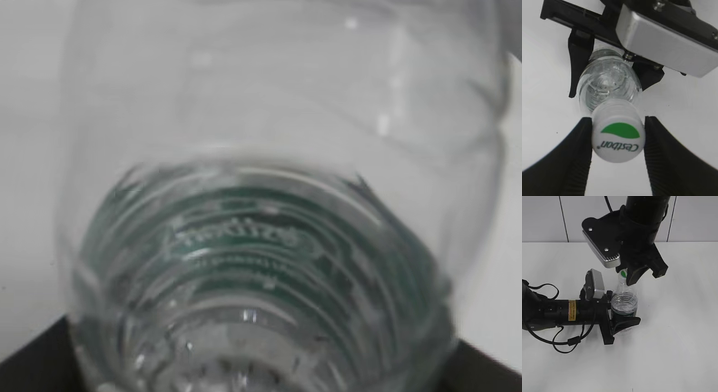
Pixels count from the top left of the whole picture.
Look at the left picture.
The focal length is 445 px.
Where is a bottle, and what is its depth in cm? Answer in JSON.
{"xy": [277, 139], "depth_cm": 29.0}
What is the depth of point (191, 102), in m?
0.327
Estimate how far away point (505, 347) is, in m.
0.164
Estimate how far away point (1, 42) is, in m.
0.424
